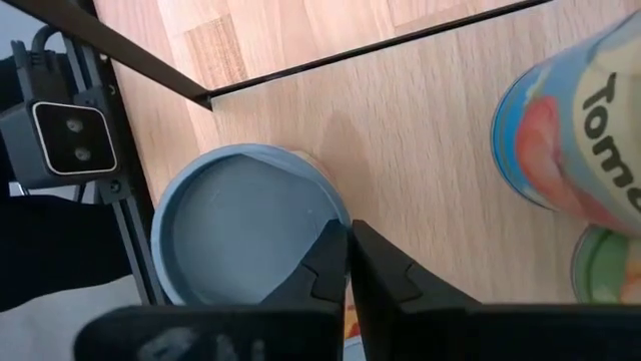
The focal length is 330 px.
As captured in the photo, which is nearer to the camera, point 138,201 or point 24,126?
point 24,126

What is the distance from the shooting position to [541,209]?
0.142 m

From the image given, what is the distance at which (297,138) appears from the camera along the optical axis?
6.25 inches

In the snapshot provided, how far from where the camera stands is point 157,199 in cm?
23.1

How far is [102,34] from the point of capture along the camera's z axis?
0.102m

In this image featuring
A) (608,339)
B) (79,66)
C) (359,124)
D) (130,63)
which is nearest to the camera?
(608,339)

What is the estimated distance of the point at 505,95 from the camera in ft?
0.456

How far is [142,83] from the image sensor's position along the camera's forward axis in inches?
8.79

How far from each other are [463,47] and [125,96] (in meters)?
0.217

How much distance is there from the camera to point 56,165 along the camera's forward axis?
0.586ft

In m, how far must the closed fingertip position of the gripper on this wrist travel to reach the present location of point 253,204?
0.035

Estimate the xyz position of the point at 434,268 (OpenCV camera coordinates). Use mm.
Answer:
(53, 41, 152)

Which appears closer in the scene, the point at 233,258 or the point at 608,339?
the point at 608,339

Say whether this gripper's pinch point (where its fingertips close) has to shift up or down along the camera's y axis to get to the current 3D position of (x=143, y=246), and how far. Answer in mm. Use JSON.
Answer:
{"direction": "down", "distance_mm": 29}

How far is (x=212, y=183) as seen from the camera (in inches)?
4.36

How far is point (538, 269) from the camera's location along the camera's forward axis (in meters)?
0.144

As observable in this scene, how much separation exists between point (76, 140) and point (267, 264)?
0.526ft

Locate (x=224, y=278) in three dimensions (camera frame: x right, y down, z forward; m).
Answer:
(-0.033, 0.034, 0.112)

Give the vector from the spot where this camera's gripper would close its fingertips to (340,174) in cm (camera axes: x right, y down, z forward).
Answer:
(-0.1, -2.1, 4.7)

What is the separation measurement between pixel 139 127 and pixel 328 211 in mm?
183

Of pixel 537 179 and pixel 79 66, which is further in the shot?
pixel 79 66

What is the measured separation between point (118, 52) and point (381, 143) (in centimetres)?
10.9

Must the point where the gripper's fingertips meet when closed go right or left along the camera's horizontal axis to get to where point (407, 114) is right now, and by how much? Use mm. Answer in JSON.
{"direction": "right", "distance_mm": 29}

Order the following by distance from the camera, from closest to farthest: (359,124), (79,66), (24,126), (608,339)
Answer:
(608,339) → (359,124) → (24,126) → (79,66)

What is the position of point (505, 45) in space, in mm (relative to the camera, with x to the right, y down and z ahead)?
(80, -58, 139)

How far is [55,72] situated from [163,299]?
16.5 centimetres

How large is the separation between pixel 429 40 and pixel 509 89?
41mm
